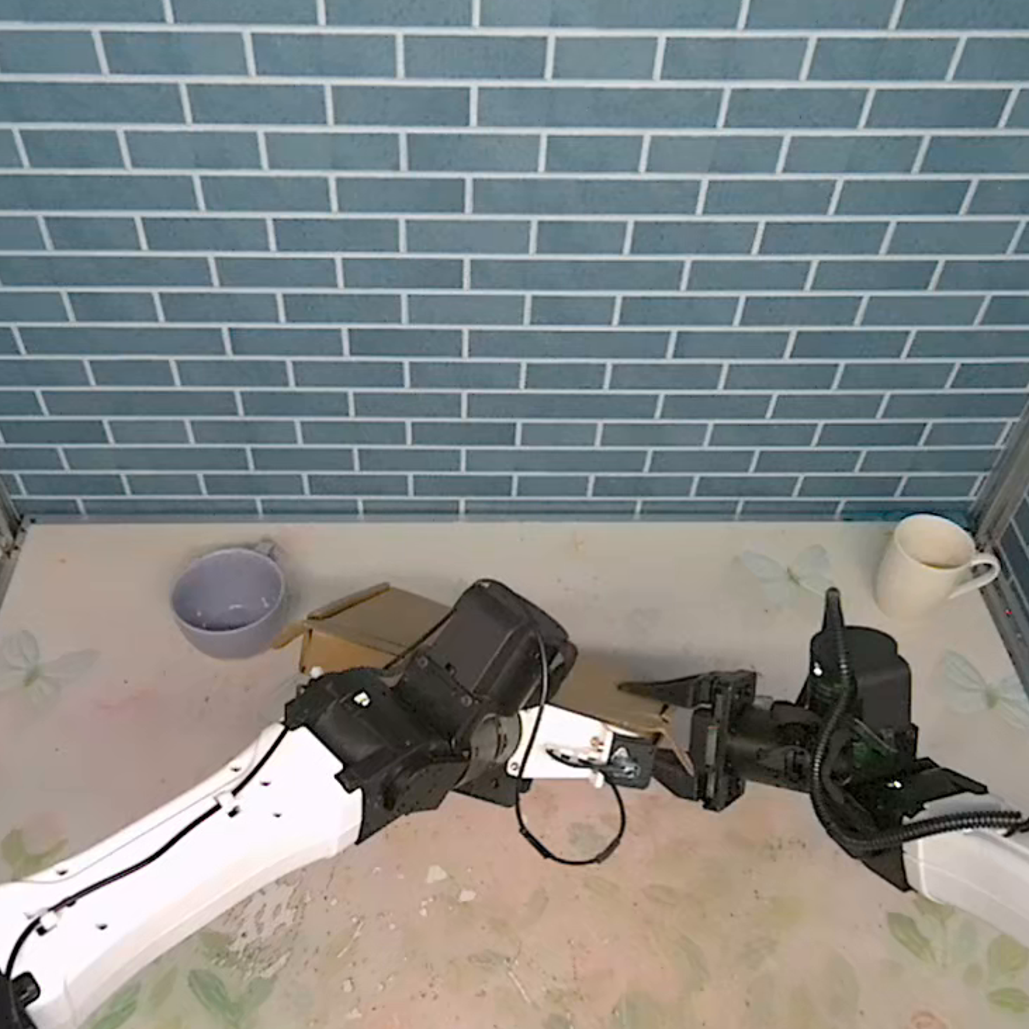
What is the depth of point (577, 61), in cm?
87.2
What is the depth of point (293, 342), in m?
1.09
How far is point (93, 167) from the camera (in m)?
0.95
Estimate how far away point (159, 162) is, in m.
0.94
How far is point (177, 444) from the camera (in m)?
1.20
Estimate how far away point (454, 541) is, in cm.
122.6
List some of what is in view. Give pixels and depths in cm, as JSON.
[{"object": "white ceramic mug", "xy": [927, 561], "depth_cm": 109.2}]
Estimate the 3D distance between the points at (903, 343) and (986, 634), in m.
0.33
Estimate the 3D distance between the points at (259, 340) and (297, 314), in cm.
5.4
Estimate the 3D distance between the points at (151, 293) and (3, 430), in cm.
27.5
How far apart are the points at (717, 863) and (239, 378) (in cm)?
70.2
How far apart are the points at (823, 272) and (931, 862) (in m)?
0.64
